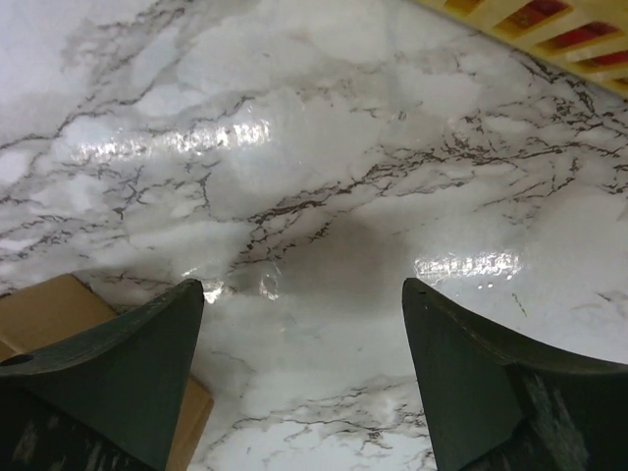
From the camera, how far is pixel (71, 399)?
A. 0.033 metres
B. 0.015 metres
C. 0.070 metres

C.

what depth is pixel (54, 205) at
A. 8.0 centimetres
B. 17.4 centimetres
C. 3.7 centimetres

B.

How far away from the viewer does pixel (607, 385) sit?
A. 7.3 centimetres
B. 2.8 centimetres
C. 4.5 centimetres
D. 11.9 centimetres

C.

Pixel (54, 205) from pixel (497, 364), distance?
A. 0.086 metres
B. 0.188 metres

B.

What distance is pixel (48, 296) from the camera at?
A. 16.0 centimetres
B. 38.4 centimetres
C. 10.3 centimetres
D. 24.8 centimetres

A.

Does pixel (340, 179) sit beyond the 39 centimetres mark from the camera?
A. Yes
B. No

B.

